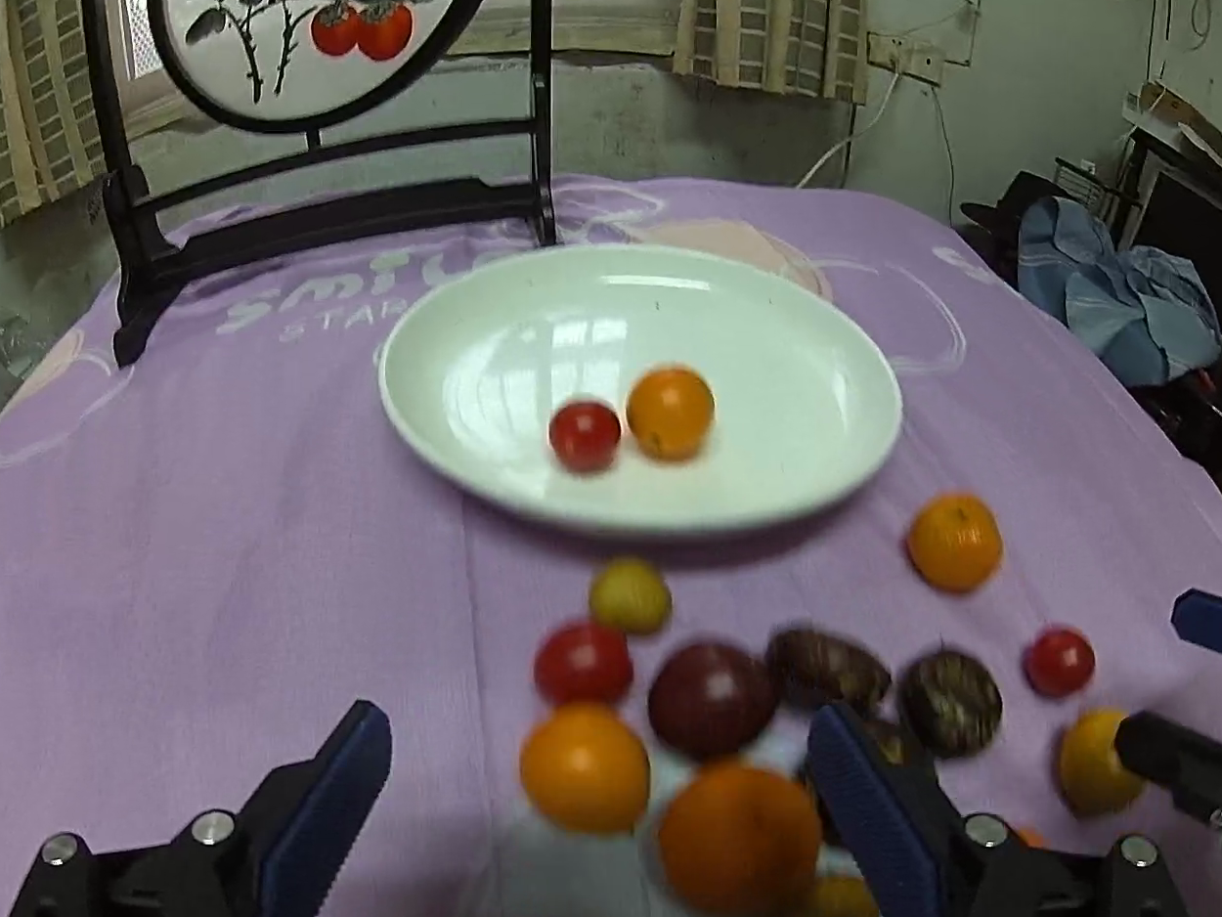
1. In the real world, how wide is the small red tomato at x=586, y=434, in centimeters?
About 2.9 centimeters.
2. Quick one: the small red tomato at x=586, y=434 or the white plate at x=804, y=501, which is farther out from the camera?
The small red tomato.
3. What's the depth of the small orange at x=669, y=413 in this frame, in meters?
About 0.238 meters.
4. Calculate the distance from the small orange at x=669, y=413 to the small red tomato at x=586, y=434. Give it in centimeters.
About 3.5 centimeters.
